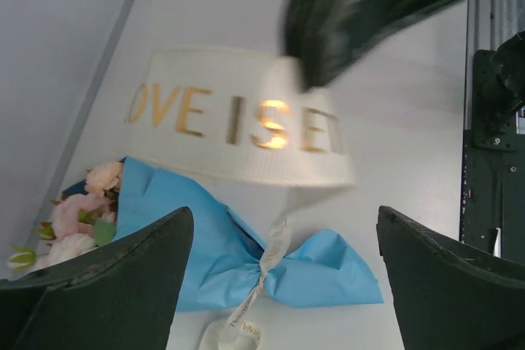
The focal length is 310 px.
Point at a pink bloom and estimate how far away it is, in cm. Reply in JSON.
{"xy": [104, 175], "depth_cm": 50.2}
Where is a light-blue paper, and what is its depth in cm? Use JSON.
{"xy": [323, 276], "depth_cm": 43.9}
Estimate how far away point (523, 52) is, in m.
0.438
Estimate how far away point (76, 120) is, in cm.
60.8
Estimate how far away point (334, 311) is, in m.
0.486
